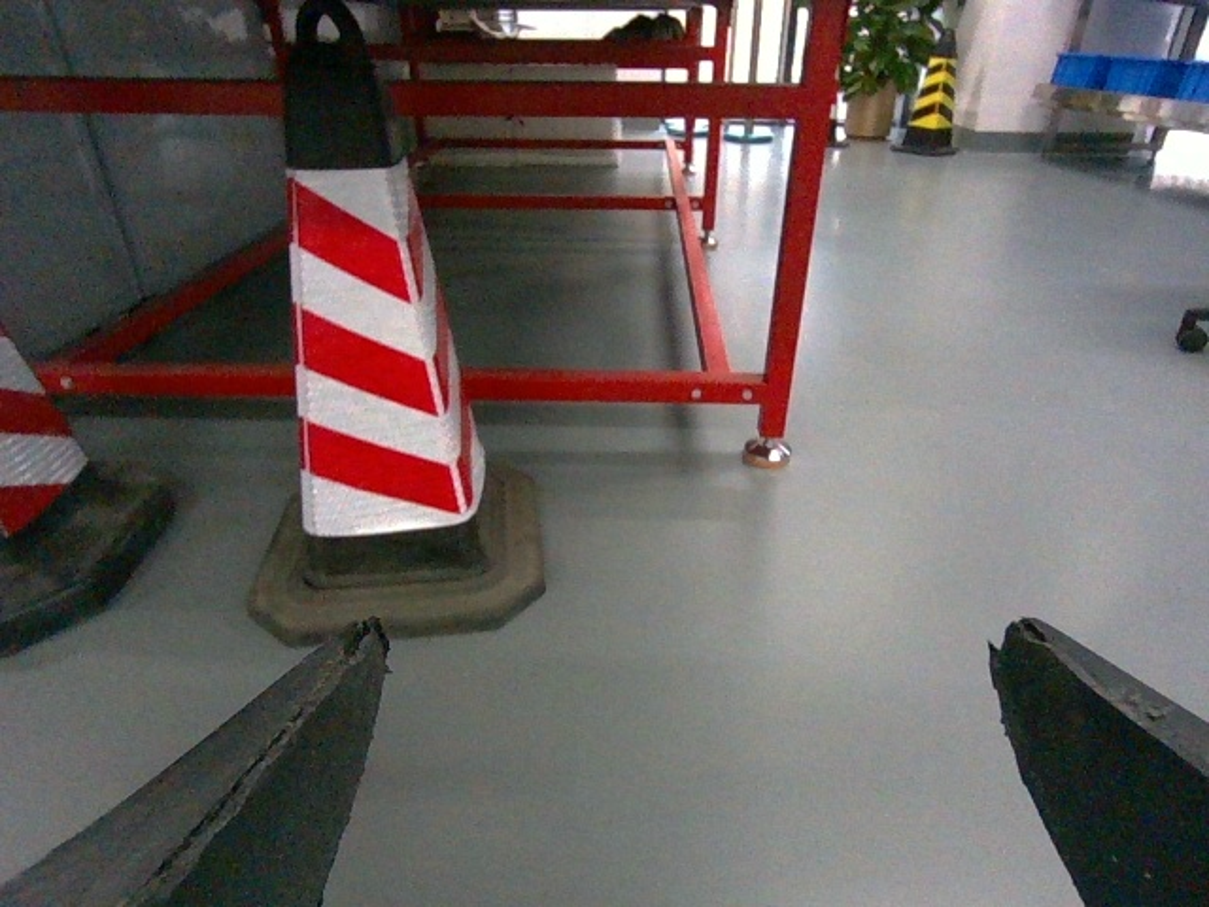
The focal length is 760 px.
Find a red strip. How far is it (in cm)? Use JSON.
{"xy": [354, 246], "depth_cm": 78.7}
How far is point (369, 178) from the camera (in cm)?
76.3
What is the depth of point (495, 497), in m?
1.11
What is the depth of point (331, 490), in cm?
88.9
